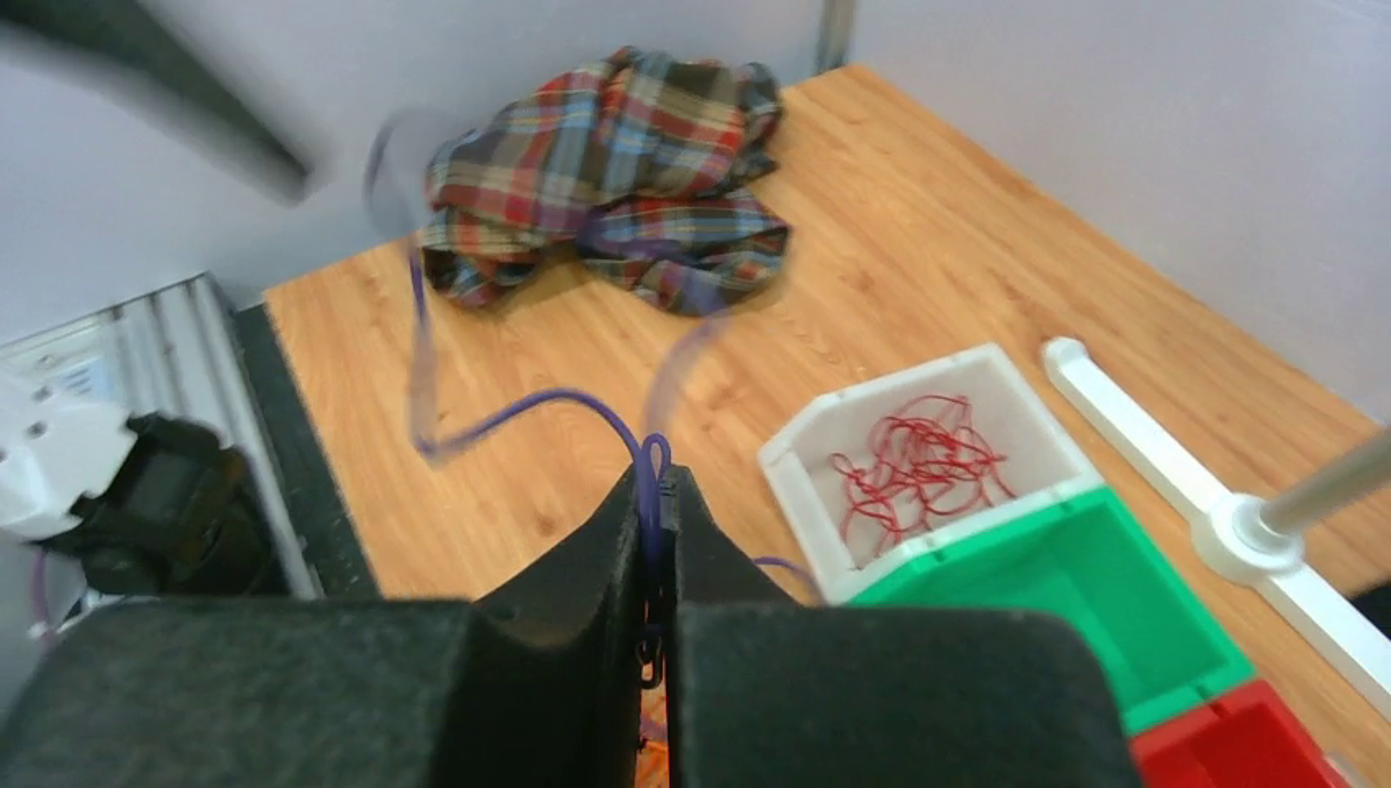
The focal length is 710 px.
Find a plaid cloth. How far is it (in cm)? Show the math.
Pixel: (611, 164)
Opposite edges: (427, 173), (747, 183)
Size in the image = sqrt((747 - 427)^2 + (183 - 173)^2) = 320 px
Actual size: about 27.4 cm
Depth = focal length * actual size / size in the image = 710 * 27.4 / 320 = 60.8 cm
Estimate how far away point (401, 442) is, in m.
0.539
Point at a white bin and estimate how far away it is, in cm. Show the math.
Pixel: (1045, 468)
Opposite edges: (788, 518), (1042, 403)
Size in the image = sqrt((1042 - 788)^2 + (518 - 403)^2) = 279 px
Actual size: about 18.4 cm
Depth = focal length * actual size / size in the image = 710 * 18.4 / 279 = 46.8 cm
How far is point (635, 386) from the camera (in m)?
0.570
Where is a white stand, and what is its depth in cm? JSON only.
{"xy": [1249, 529], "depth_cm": 46.0}
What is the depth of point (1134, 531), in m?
0.412
